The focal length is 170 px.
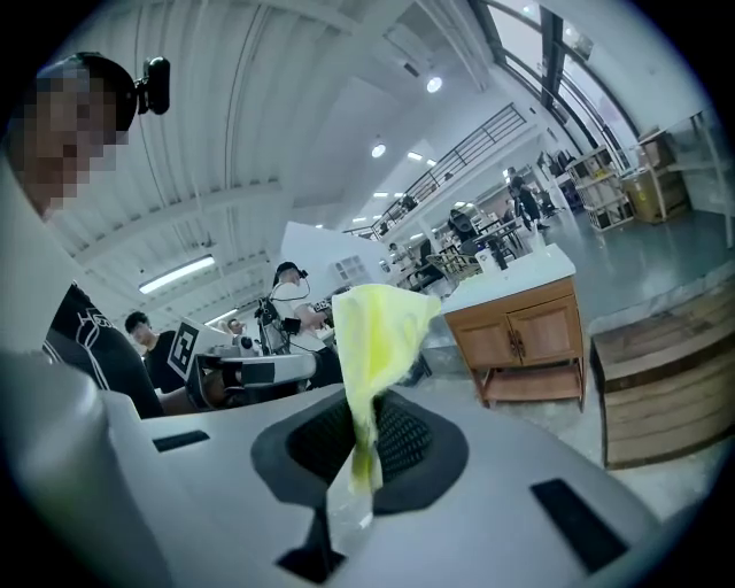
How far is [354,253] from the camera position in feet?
17.287

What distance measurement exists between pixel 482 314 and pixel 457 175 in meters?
6.796

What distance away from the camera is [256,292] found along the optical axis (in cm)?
448.4

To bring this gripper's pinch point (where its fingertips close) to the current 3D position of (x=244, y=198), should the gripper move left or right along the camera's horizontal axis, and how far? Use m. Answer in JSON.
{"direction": "left", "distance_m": 1.442}

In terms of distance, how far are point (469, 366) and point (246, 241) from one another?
368.0cm

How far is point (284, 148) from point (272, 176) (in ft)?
1.397

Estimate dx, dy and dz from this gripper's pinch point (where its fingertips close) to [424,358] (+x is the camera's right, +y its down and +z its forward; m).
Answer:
(0.581, 0.554, 1.512)

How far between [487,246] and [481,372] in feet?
2.449

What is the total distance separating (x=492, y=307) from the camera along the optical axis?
639mm

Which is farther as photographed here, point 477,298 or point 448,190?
point 448,190

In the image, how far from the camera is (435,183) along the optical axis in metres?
5.652

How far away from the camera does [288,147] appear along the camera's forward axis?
1.417 meters

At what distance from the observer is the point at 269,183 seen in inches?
73.08

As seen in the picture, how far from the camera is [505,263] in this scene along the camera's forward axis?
2.570 ft

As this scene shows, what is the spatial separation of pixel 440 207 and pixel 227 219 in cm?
665.8

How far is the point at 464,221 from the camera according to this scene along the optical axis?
332.3 cm

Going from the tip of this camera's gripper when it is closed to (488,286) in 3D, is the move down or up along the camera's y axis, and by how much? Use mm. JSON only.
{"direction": "up", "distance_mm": 106}

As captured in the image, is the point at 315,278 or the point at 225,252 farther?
the point at 315,278

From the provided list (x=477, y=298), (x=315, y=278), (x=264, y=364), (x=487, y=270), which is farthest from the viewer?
(x=315, y=278)

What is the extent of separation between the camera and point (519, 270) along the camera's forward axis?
651mm

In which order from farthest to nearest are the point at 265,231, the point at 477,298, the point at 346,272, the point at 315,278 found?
the point at 346,272 → the point at 315,278 → the point at 265,231 → the point at 477,298

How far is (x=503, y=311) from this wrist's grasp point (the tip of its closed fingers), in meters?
0.764

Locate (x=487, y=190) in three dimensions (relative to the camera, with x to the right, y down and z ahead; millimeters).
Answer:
(4099, -3647, 4618)

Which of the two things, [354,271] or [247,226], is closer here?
[247,226]

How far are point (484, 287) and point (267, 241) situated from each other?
11.924ft

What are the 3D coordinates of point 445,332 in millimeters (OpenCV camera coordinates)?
(787, 349, 1632)

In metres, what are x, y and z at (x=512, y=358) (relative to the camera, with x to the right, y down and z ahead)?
(0.674, 0.282, 0.636)
